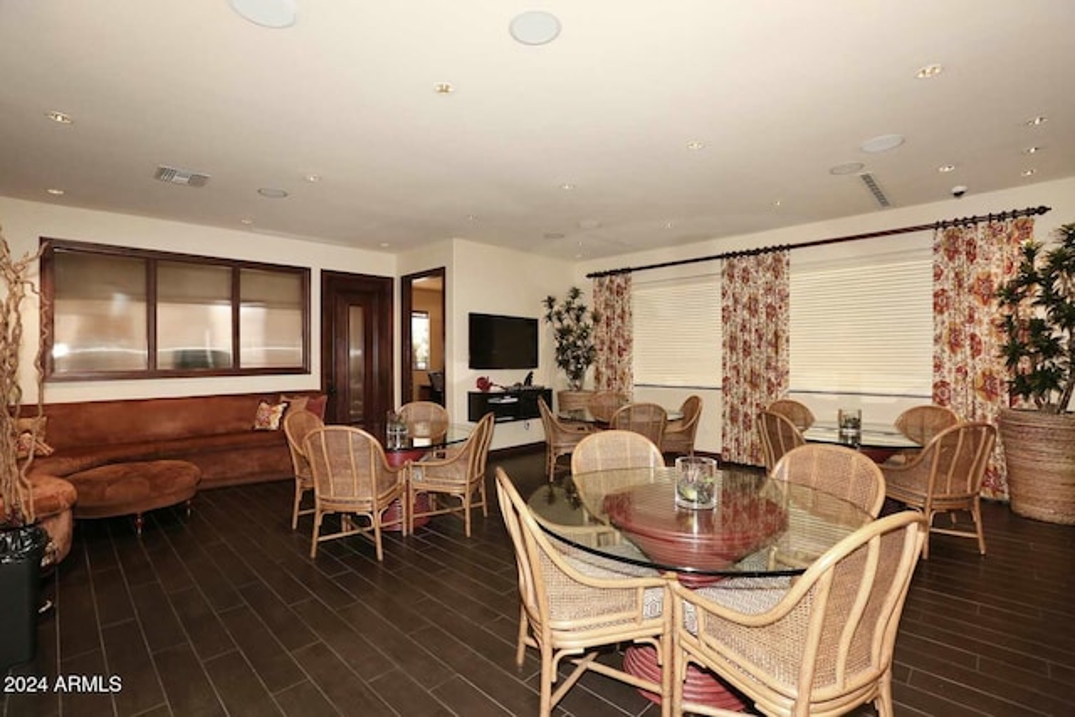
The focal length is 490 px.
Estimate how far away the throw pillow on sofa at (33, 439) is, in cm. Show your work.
Endpoints: (35, 416), (35, 457)
True size ~ 32.4 cm
Apparent size = 457 - 416 = 41 px
Distance from the camera = focal length * true size / apparent size = 490 * 32.4 / 41 = 387.2 cm
